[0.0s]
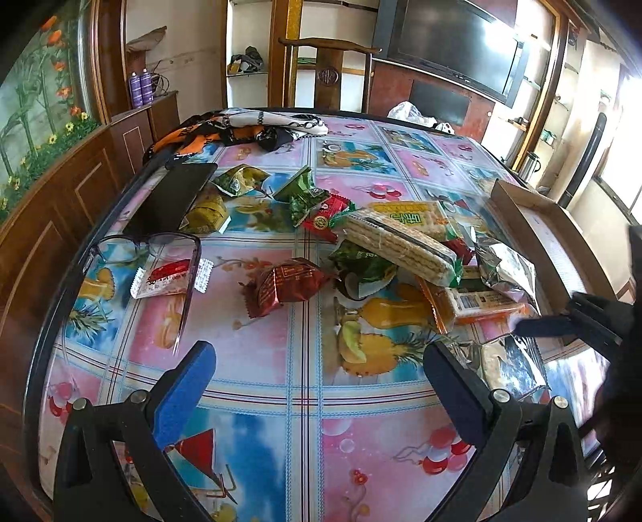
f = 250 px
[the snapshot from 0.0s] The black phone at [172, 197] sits 25.7 centimeters from the camera.
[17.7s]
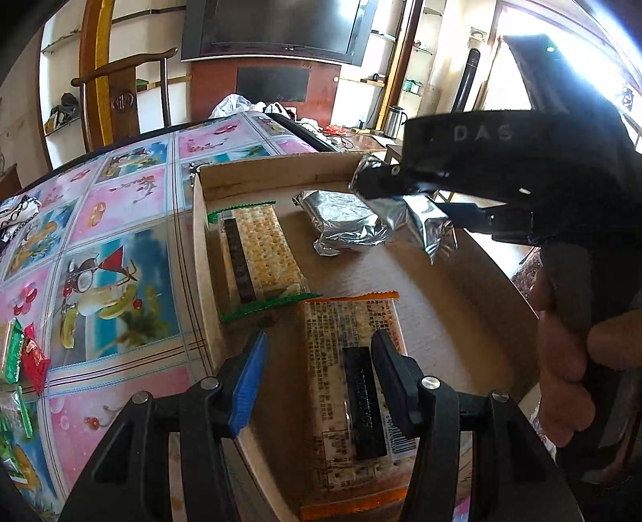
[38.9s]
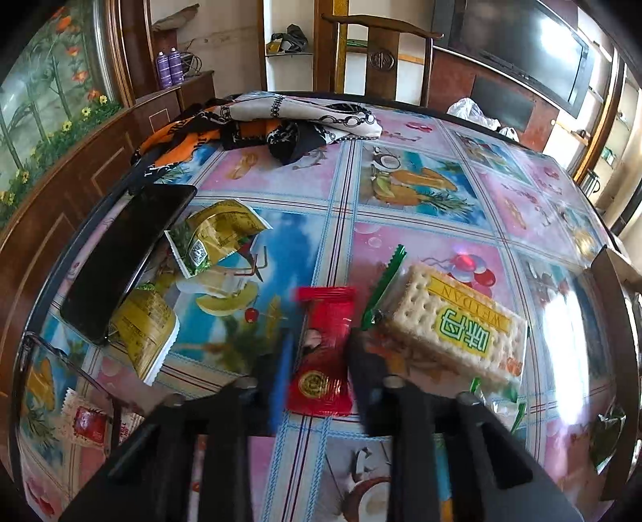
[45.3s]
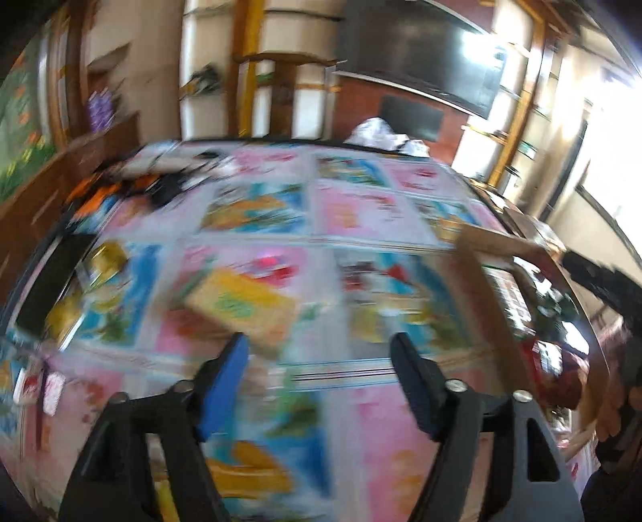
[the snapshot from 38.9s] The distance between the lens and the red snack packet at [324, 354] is 11.3 centimeters.
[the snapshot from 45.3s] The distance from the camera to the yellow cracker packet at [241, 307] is 17.4 centimeters.
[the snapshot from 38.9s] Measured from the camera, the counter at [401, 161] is 24.6 centimeters away.
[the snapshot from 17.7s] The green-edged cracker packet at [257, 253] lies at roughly 16.3 centimeters from the camera.
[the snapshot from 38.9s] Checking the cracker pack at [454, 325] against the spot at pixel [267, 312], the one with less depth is the cracker pack at [454, 325].
